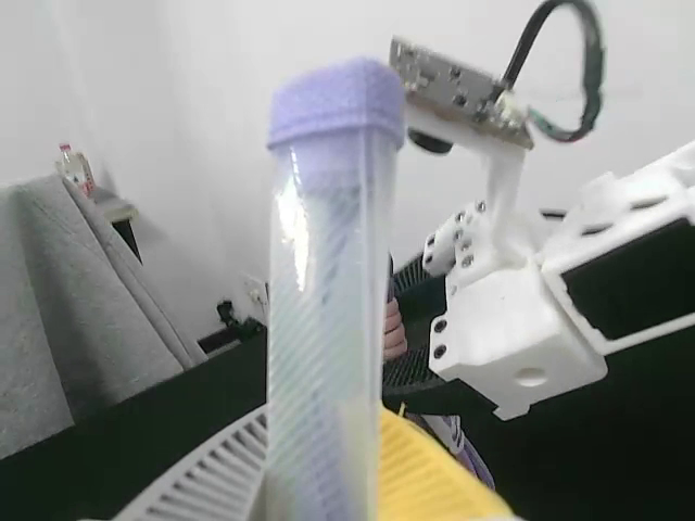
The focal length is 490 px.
Of the point at x=645, y=233 and the point at x=512, y=272, the more remote from the camera is the point at x=512, y=272.
From the viewpoint of this photo, the point at x=550, y=280 is 0.153 meters away.
The range from the camera to the point at x=636, y=432 is 0.388 meters.
From the point at x=636, y=432 to the point at x=655, y=497 it is 0.058 meters.
